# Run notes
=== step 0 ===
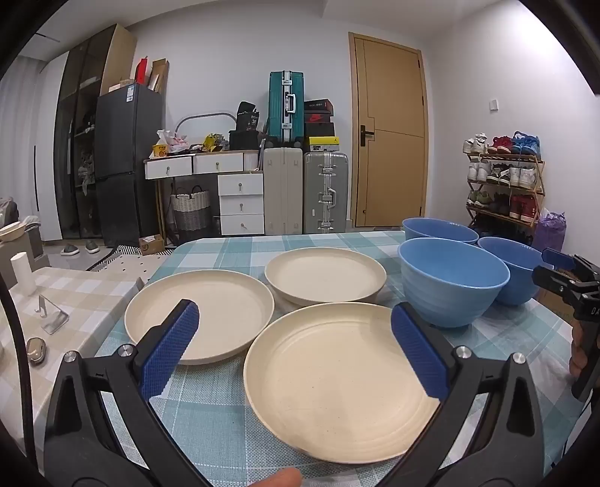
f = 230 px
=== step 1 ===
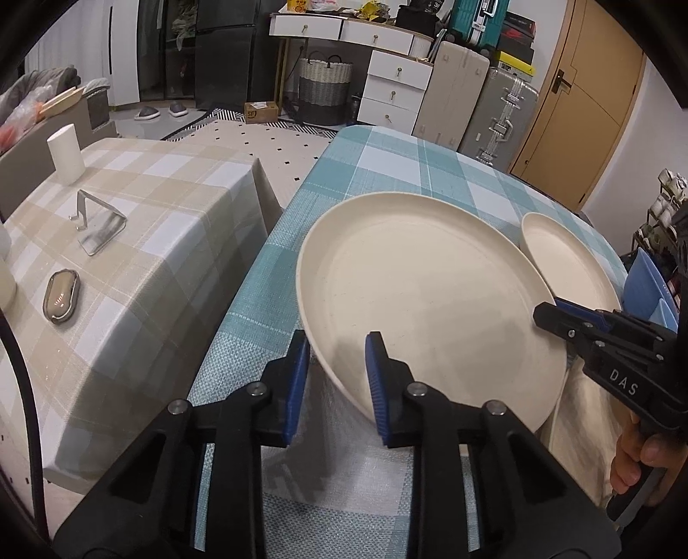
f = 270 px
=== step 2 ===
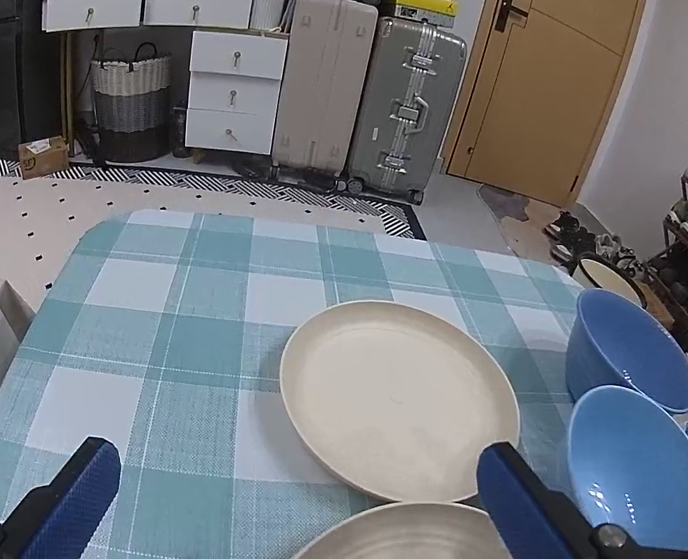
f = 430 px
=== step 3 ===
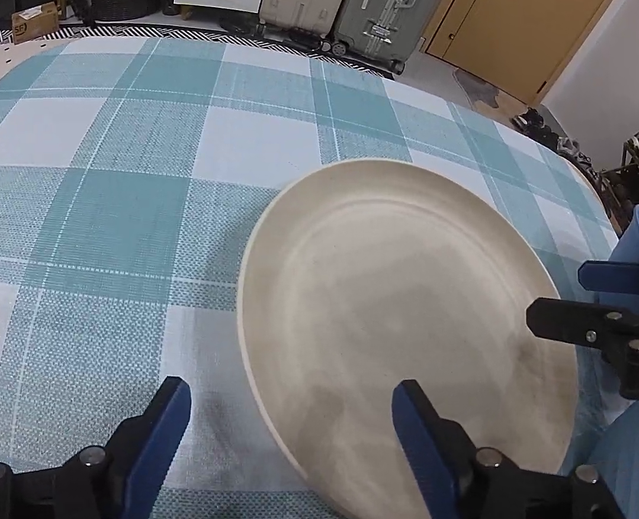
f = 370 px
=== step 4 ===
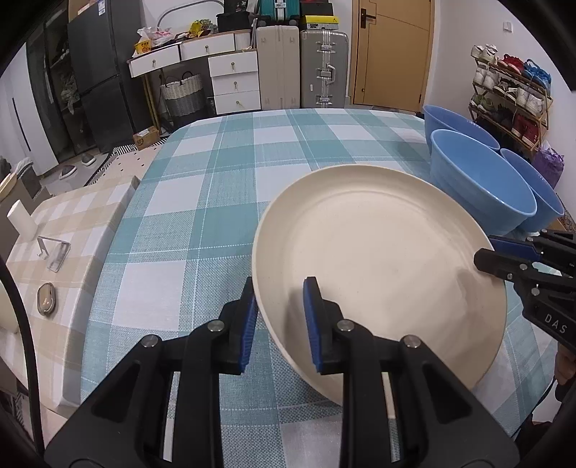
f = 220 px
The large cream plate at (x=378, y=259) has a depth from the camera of 0.6 feet.
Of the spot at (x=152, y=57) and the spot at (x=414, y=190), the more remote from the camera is the spot at (x=152, y=57).
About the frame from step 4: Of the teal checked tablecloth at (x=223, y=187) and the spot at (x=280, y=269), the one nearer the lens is the spot at (x=280, y=269).
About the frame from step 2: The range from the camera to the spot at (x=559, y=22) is 6.7 feet.
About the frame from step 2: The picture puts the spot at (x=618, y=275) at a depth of 4.6 feet.
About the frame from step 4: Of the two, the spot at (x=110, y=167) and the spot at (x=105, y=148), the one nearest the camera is the spot at (x=110, y=167).
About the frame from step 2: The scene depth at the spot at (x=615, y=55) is 7.0 feet.
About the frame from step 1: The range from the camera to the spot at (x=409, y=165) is 1.2 feet.
